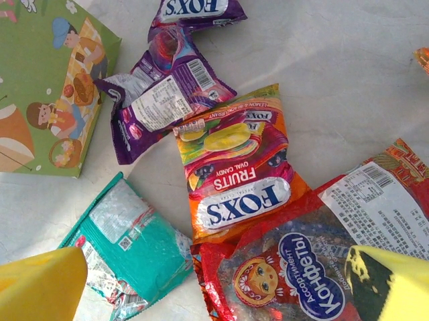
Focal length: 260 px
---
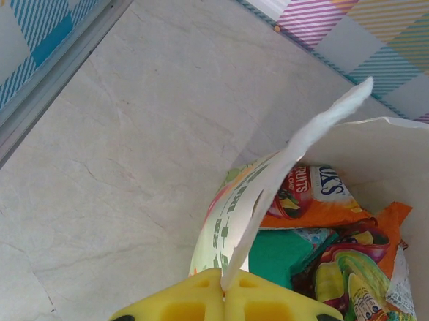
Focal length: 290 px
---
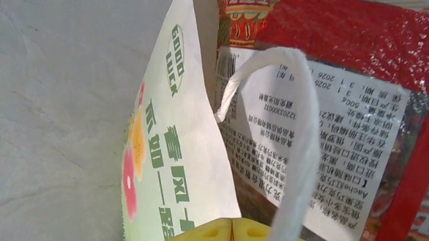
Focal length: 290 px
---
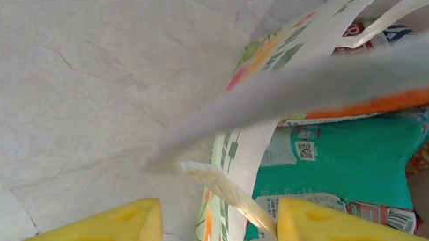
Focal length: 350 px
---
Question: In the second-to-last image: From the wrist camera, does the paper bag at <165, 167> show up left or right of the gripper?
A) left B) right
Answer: A

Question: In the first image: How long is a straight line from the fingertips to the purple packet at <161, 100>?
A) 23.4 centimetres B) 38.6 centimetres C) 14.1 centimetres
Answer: A

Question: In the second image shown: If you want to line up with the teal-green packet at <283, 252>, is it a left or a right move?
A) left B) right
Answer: B

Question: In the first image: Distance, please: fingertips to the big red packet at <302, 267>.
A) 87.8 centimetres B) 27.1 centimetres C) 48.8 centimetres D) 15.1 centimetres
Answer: D

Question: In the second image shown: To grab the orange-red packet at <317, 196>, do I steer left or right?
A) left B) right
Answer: B

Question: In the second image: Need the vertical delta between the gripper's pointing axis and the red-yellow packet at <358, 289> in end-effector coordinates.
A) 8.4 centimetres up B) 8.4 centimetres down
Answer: B

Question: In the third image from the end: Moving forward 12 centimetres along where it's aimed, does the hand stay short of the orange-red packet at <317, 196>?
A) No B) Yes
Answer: B

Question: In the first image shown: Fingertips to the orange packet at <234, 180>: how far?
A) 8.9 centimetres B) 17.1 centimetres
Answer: B

